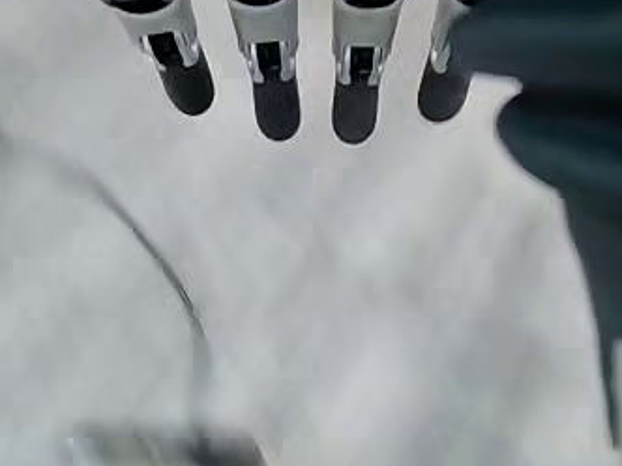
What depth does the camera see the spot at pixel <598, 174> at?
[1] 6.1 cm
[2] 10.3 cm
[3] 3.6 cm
[1] 6.1 cm
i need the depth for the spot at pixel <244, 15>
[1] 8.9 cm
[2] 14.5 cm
[2] 14.5 cm
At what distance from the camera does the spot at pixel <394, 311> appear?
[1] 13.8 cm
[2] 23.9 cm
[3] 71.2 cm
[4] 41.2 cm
[3] 71.2 cm
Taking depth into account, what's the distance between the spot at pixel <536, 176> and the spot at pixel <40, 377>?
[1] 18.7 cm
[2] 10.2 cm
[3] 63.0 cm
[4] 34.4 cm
[3] 63.0 cm
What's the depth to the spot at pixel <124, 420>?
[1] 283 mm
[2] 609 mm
[2] 609 mm
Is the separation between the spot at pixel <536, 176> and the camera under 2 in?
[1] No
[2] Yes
[1] No
